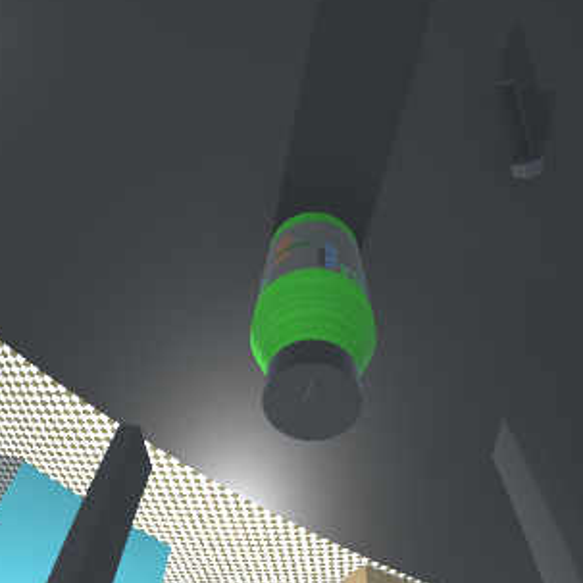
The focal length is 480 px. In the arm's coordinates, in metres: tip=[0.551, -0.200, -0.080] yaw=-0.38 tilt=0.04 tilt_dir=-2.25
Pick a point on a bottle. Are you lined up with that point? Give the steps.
Bottle: at (312, 328)
Where the gripper would land: (321, 403)
Gap right in the picture ≈ -0.003 m
Gap up in the picture ≈ 0.015 m
Picture right, in the arm's axes = (cos(yaw), sin(yaw)) = (cos(-0.38), sin(-0.38)) = (0.929, -0.371)
Picture up, in the arm's axes = (-sin(yaw), cos(yaw)) = (0.371, 0.929)
Move = gap right × picture right + gap up × picture up = -0.003 × (0.929, -0.371) + 0.015 × (0.371, 0.929) = (0.003, 0.015) m
Goal = tip + move = (0.551, -0.200) + (0.003, 0.015) = (0.554, -0.185) m
Length of the move = √(0.003² + 0.015²) = 0.015 m
Lined up (within 0.02 m)? 0.015 < 0.02, so yes
